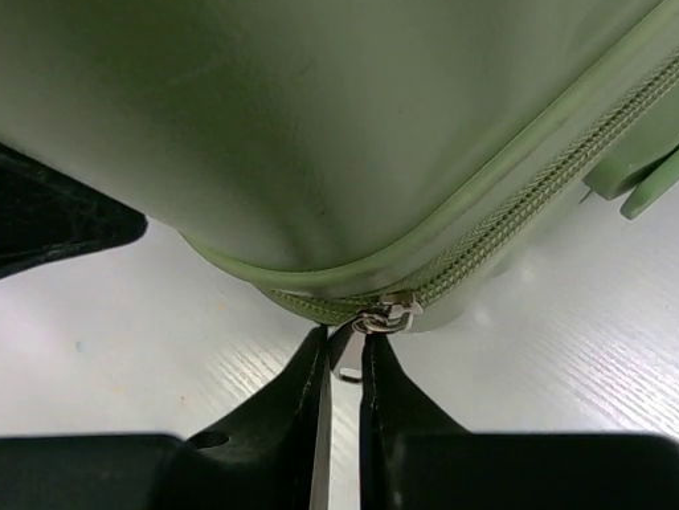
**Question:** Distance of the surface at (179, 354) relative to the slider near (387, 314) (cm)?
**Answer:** About 16.6 centimetres

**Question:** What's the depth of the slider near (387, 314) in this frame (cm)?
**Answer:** About 13.3 centimetres

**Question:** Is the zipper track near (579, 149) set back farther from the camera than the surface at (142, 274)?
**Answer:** No

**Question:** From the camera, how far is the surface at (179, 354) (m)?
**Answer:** About 0.266 metres

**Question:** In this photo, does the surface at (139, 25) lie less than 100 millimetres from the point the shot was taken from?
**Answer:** Yes

